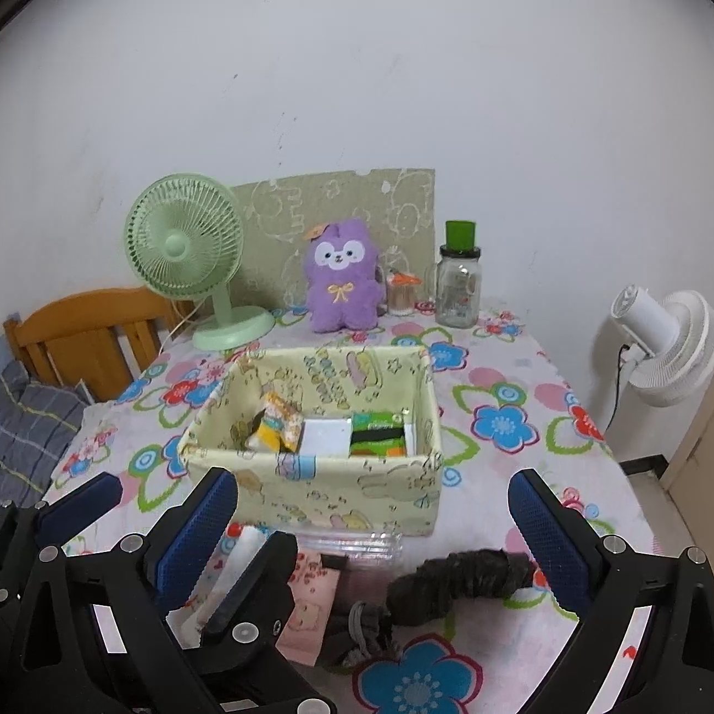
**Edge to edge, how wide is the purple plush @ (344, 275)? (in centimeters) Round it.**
roughly 12 cm

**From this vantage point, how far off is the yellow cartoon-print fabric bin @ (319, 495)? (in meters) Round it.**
Approximately 0.23 m.

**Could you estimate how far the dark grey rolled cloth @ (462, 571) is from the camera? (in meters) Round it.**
Roughly 0.19 m from the viewpoint.

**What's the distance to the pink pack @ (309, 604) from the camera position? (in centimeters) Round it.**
Around 17 cm.

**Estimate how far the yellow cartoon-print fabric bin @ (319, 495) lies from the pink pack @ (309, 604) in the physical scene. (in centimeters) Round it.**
I'd say 8 cm.

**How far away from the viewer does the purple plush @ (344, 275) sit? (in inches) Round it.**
The purple plush @ (344, 275) sits about 22 in away.

